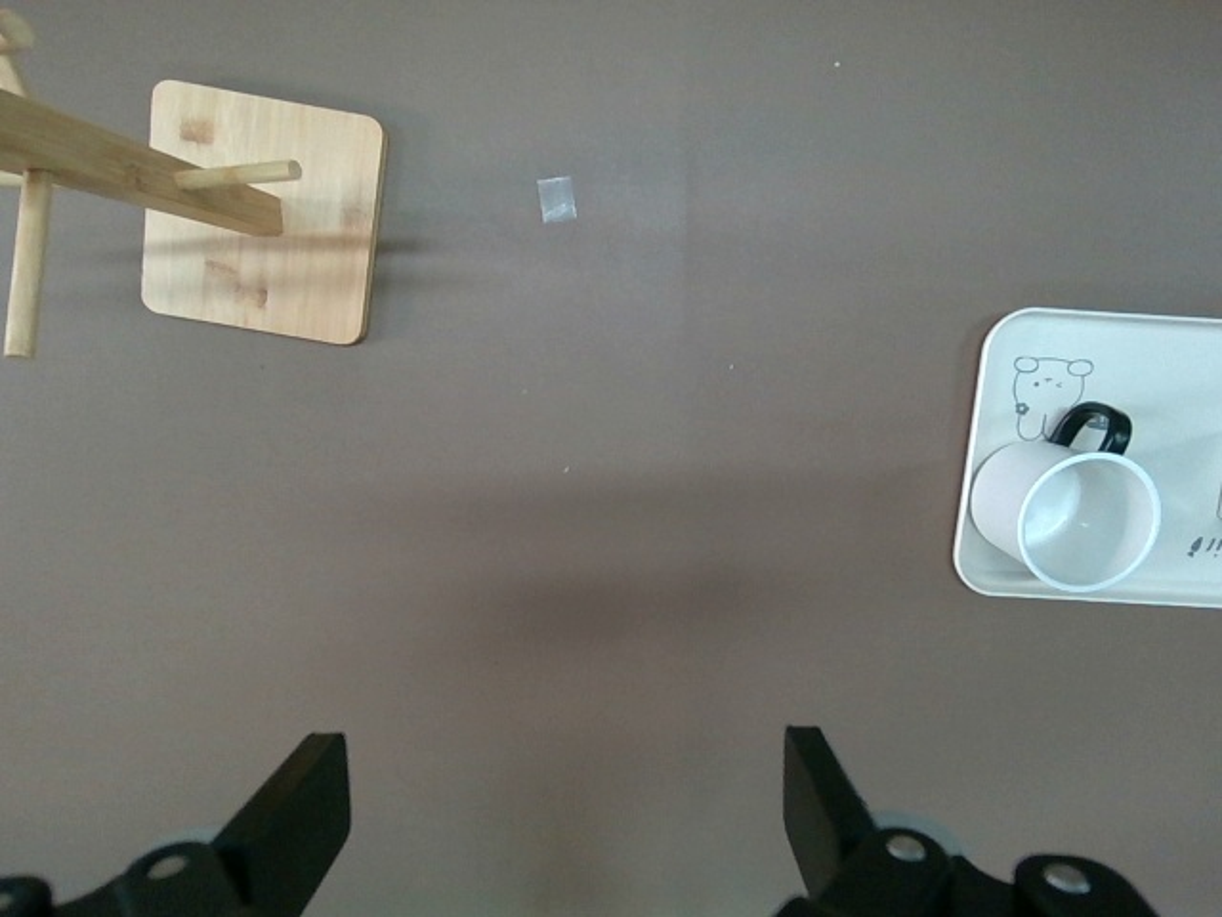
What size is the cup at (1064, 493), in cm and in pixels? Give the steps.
Physical span ≈ 10.6 cm
Endpoints: (1035, 442), (1115, 581)
Apparent span = √((1115 − 1035)² + (581 − 442)²) = 160 px
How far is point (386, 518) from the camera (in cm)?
56.7
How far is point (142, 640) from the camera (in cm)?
58.5
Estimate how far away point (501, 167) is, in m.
0.52
